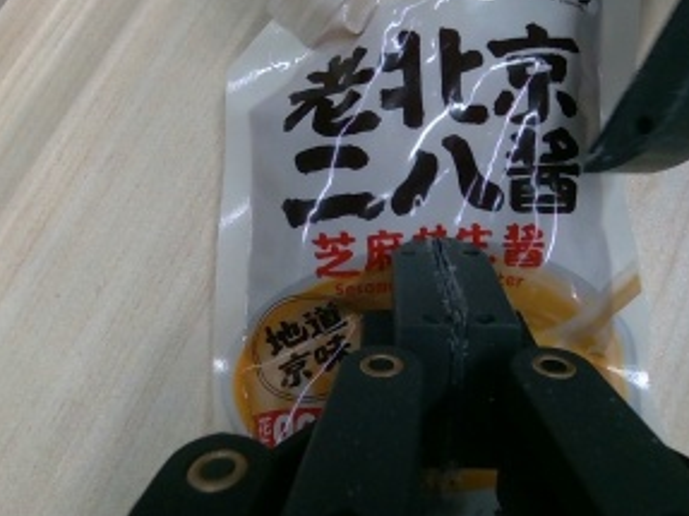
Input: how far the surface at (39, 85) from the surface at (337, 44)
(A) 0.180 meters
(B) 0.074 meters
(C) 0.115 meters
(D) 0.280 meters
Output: (B)
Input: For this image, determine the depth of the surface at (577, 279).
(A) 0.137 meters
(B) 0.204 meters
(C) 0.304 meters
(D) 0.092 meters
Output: (D)
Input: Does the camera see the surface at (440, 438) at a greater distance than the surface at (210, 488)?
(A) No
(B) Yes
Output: (B)
